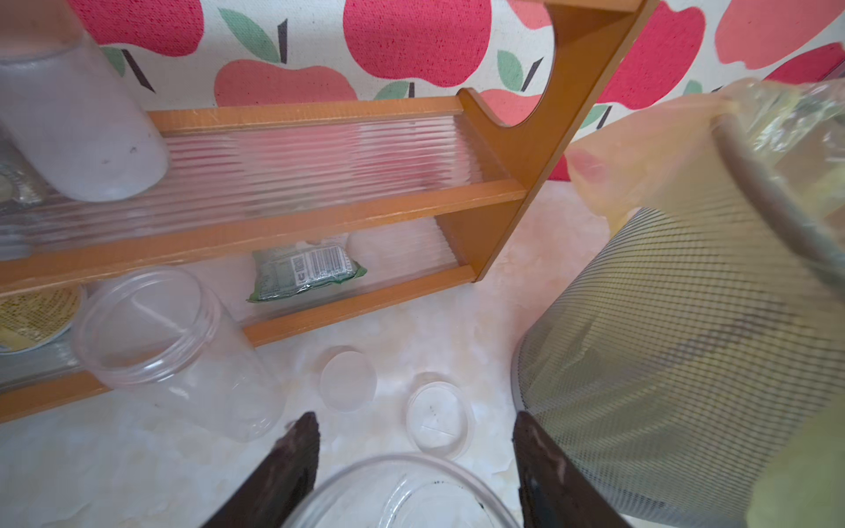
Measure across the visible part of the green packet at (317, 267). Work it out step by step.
True span ≈ 10.4 cm
Opposite edges: (256, 277), (356, 261)
Span in pixels = √((356 - 256)² + (277 - 261)²) = 101 px
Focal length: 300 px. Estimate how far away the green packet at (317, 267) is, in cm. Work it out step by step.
Distance from the camera = focal length × true span / span in pixels = 300 × 10.4 / 101 = 30.9 cm
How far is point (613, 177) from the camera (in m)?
0.206
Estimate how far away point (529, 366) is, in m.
0.299
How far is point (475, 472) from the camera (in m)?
0.276
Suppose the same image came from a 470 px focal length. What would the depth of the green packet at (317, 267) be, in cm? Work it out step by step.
Distance from the camera = focal length × true span / span in pixels = 470 × 10.4 / 101 = 48.4 cm
